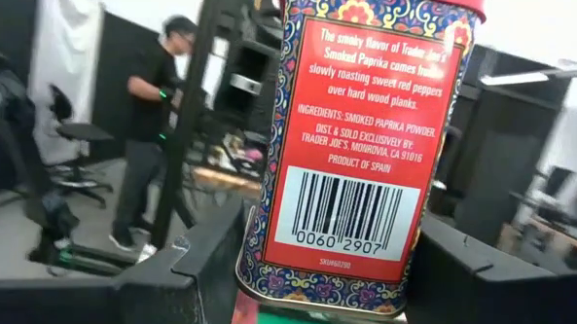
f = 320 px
1. the depth at the surface at x=80, y=96?
1: 54.5 feet
2: 10.1 feet
3: 31.0 feet
4: 17.7 feet
2
2. From where this photo was taken, how far away is the surface at x=341, y=190?
1: 0.4 feet
2: 0.2 feet
2
3. Which of the surface at x=530, y=199 and the surface at x=378, y=306 is at the front, depth-wise?
1: the surface at x=378, y=306
2: the surface at x=530, y=199
1
4. Please verify whether the lens is less than 30 feet from the surface at x=97, y=169.
1: Yes
2: No
1
